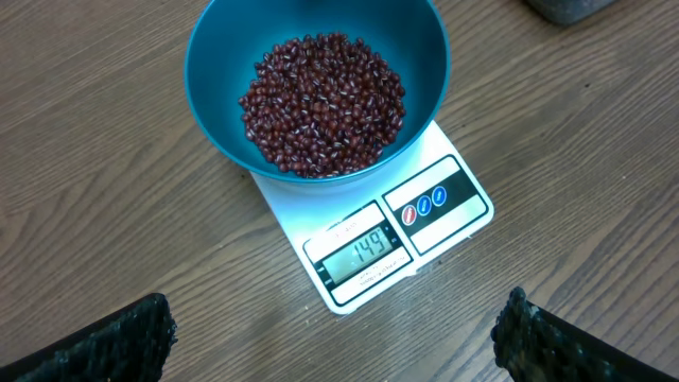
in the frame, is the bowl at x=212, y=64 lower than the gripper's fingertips No.
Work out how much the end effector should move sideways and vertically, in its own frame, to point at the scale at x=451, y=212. It's 3.4 inches to the right and 2.4 inches down.
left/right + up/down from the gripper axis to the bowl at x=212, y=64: To center the bowl at x=212, y=64 on the tool axis, the gripper moves 3.5 inches to the left and 1.8 inches up.
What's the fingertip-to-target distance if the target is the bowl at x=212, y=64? 8.3 inches in a straight line.
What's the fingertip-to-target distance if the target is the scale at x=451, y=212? 7.8 inches in a straight line.
